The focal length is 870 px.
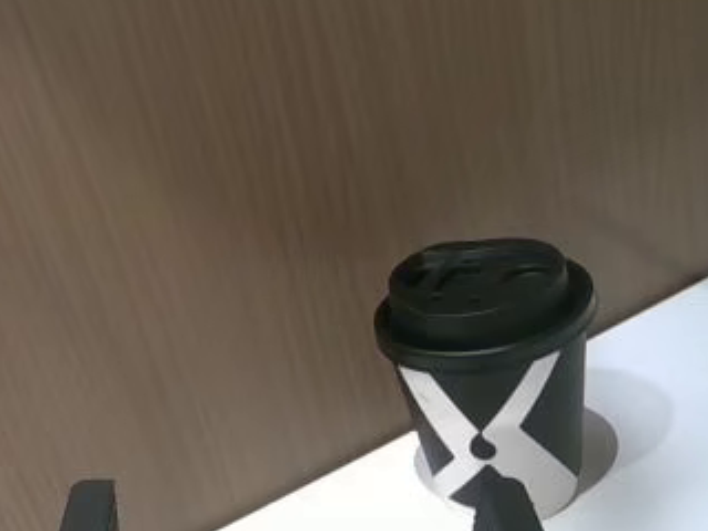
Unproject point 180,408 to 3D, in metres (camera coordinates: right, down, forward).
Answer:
(-0.081, 0.066, 0.396)

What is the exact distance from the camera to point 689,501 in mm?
381

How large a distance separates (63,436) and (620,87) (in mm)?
338

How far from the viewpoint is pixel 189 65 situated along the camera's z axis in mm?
362

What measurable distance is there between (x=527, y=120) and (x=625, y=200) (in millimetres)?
89

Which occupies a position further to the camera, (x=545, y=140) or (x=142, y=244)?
(x=545, y=140)

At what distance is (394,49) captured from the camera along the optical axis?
0.411 meters

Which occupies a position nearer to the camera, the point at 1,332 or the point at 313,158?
the point at 1,332

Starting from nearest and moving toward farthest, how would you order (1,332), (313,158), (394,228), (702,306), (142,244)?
(1,332), (142,244), (313,158), (394,228), (702,306)

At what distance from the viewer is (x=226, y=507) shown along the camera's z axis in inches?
16.72

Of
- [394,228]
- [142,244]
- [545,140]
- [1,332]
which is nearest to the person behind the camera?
[1,332]

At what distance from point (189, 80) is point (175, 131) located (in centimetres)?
2.2

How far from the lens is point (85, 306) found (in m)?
0.361

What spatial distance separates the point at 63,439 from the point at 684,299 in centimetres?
36.7

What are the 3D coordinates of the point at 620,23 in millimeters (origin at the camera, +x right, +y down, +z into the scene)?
(136, -124, 475)

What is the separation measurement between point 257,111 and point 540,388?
166mm

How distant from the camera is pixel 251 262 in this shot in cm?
39.8

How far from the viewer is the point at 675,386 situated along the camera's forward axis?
45.9 cm

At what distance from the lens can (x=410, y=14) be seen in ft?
1.346

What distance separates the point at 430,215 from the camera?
444 millimetres

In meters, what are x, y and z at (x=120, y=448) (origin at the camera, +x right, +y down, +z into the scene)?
(-0.107, 0.083, 0.386)

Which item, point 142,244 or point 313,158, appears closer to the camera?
point 142,244

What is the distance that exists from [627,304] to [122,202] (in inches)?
12.39
